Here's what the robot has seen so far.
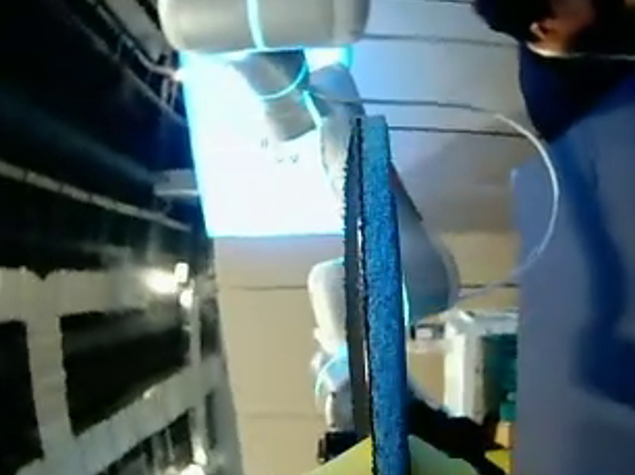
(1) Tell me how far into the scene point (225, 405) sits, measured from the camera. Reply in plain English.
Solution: 7.09 metres.
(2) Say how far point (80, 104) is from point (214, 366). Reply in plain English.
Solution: I'd say 4.65 metres.
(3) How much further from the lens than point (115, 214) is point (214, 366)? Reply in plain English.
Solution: It's 1.55 metres farther away.
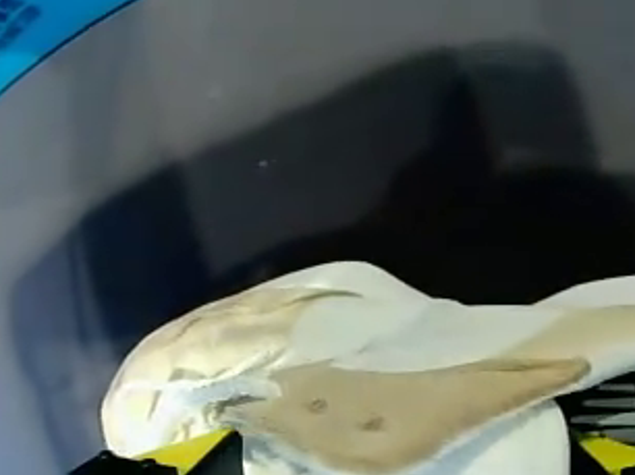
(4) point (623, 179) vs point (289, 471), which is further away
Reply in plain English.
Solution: Point (623, 179) is farther.
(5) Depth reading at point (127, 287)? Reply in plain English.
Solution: Somewhere near 0.26 metres.
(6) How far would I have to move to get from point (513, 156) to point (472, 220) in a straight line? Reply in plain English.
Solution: About 0.03 metres.
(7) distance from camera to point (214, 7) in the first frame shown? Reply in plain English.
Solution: It's roughly 0.33 metres from the lens.
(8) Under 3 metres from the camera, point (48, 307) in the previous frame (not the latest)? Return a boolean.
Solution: False
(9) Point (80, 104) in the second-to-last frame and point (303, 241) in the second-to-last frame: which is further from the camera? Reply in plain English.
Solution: Point (80, 104) in the second-to-last frame, it's more distant.
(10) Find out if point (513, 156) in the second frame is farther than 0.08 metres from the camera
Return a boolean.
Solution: True
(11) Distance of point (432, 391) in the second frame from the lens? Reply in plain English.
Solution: Looks like 0.07 metres.
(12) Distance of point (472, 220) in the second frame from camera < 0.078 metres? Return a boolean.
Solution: False
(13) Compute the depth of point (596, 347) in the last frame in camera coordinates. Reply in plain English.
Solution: 0.07 metres.
